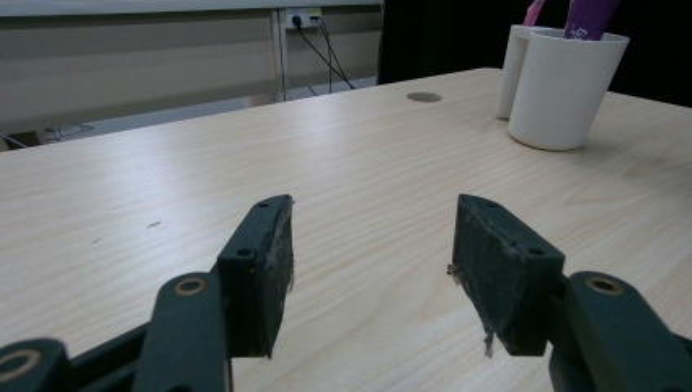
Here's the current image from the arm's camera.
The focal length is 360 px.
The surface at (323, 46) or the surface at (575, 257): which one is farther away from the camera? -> It's the surface at (323, 46).
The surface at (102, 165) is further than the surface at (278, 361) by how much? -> Roughly 0.153 meters farther from the camera.
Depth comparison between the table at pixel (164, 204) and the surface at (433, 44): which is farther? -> The surface at (433, 44) is the farther one.
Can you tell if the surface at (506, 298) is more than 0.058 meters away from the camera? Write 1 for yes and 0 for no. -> 1
